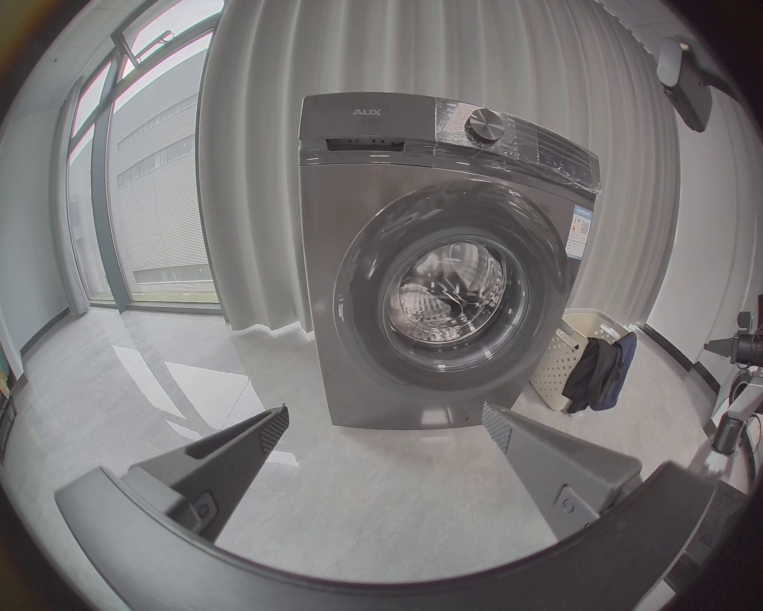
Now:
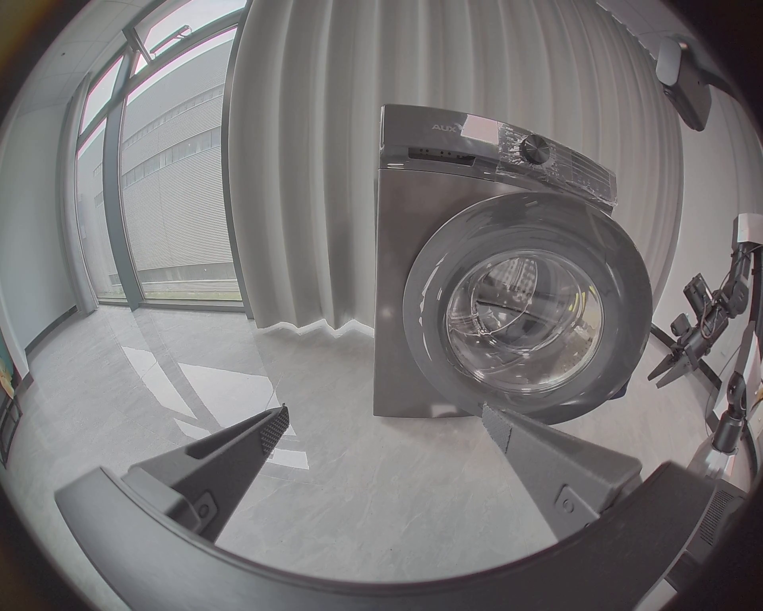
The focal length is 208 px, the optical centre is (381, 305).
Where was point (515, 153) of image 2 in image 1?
[460, 132]
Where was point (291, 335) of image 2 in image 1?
[265, 337]
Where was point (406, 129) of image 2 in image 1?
[325, 119]
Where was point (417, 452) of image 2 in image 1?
[374, 465]
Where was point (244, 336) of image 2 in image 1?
[222, 338]
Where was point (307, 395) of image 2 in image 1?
[271, 400]
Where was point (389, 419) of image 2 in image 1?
[349, 429]
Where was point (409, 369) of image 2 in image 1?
[358, 379]
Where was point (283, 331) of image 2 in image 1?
[258, 333]
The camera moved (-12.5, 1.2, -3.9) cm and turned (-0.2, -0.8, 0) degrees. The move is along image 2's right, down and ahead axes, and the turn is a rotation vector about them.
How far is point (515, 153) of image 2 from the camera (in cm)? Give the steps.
Same point in image 1: (460, 132)
Lens distortion: too large to triangulate
Depth ≈ 28.8 cm
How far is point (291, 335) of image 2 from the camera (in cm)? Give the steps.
Same point in image 1: (265, 337)
Lens distortion: too large to triangulate
Depth ≈ 107.6 cm
